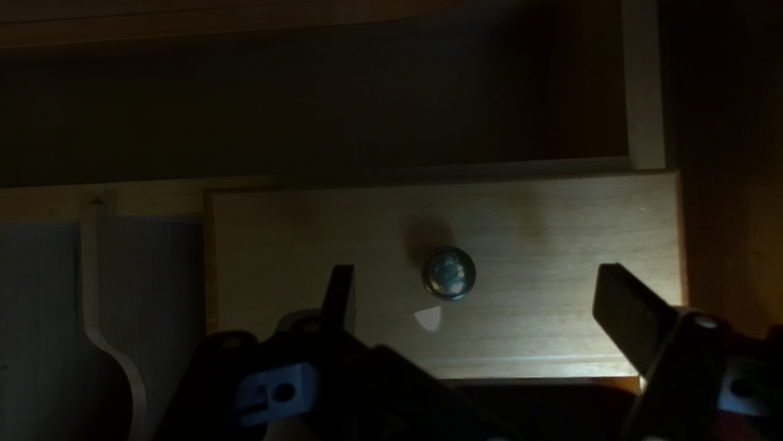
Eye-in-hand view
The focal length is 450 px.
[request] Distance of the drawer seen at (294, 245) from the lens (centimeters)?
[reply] 21.1
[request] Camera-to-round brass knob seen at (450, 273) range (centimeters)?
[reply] 18.9
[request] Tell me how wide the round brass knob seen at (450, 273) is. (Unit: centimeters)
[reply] 2.3
